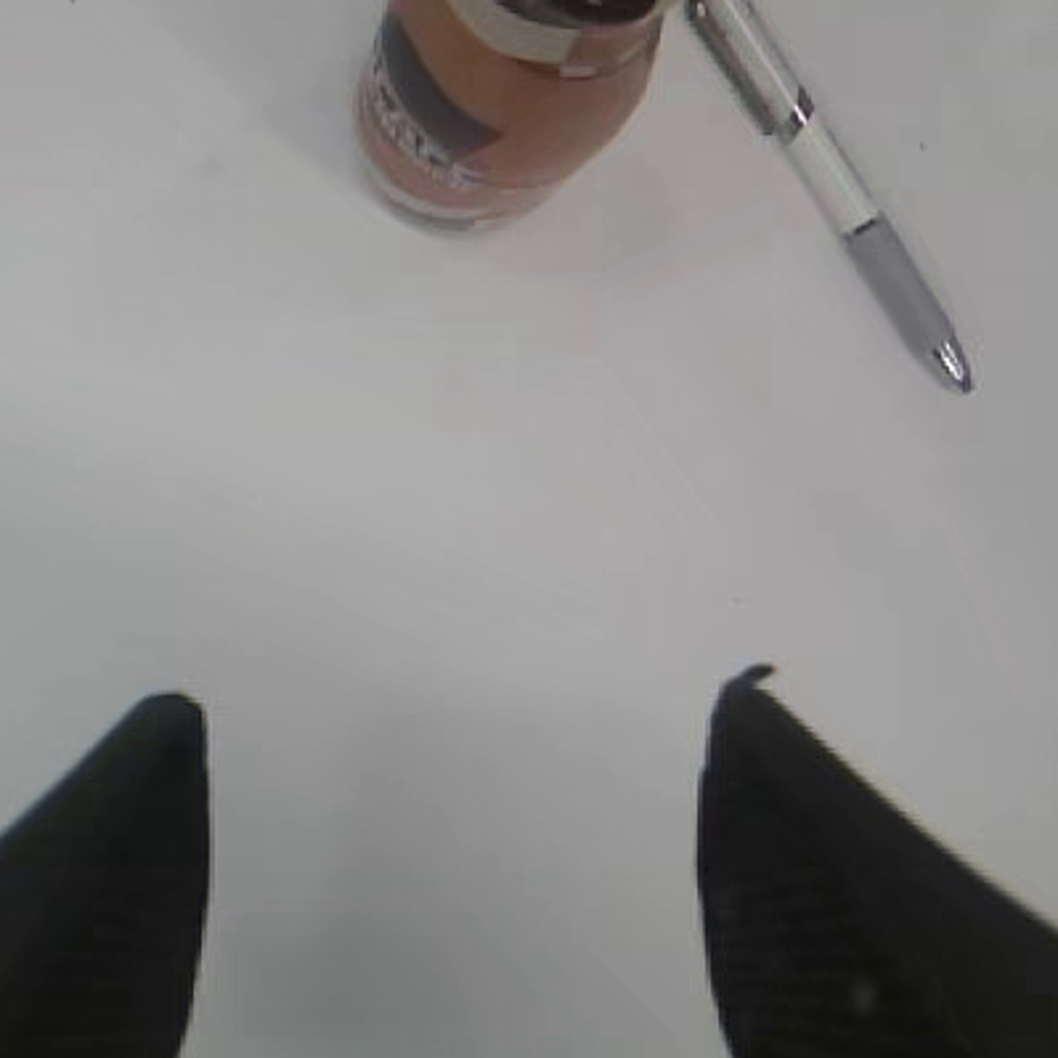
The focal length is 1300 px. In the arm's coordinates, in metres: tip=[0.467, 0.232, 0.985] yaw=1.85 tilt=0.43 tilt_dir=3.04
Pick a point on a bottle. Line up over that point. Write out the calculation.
Bottle: at (513, 64)
Spot straight below the gripper: (299, 589)
Error right in the picture ≈ 0.031 m
Error up in the picture ≈ 0.107 m
Picture right, in the arm's axes = (cos(yaw), sin(yaw)) = (cos(1.85), sin(1.85)) = (-0.276, 0.961)
Picture up, in the arm's axes = (-sin(yaw), cos(yaw)) = (-0.961, -0.276)
Move = error right * picture right + error up * picture up = 0.031 * (-0.276, 0.961) + 0.107 * (-0.961, -0.276) = (-0.111, 0.000) m
Goal = tip + move = (0.467, 0.232) + (-0.111, 0.000) = (0.356, 0.232) m
Distance to move = sqrt((-0.111)^2 + 0.000^2) = 0.111 m
Lined up before moving (within 0.02 m)? 0.111 >= 0.02, so no
